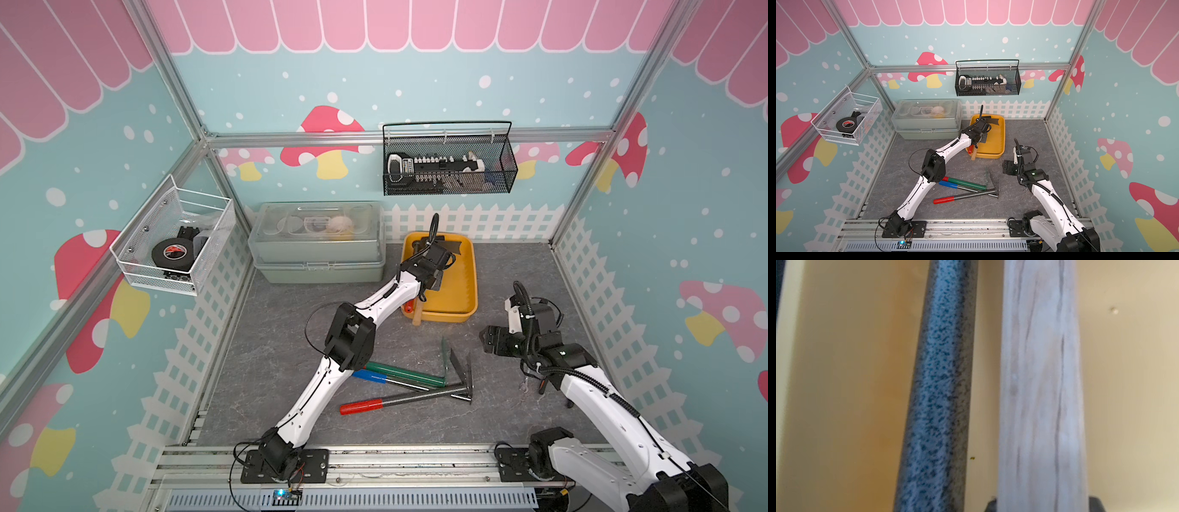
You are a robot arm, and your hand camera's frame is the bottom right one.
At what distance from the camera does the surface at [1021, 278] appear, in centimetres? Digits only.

8

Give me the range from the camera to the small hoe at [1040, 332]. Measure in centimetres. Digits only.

8

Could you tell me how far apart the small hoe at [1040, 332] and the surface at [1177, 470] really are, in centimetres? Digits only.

10

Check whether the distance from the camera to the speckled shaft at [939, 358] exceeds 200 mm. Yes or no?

no

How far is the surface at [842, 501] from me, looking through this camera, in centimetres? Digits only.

12

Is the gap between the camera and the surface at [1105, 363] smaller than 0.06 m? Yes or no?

no

